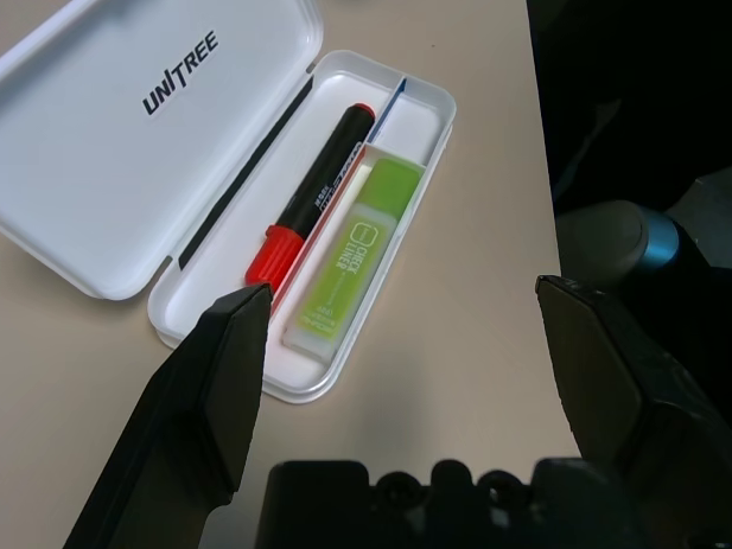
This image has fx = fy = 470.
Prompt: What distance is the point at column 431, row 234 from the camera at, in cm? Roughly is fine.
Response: 25 cm

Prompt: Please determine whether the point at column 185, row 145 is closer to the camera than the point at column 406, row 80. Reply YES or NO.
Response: YES

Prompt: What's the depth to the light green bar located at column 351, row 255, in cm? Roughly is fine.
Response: 23 cm

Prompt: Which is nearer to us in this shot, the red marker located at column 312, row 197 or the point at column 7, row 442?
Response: the point at column 7, row 442

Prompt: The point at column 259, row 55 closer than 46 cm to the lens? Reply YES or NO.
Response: YES

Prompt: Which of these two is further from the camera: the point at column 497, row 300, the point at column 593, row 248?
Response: the point at column 593, row 248

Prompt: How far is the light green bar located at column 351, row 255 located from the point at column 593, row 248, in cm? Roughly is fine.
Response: 29 cm

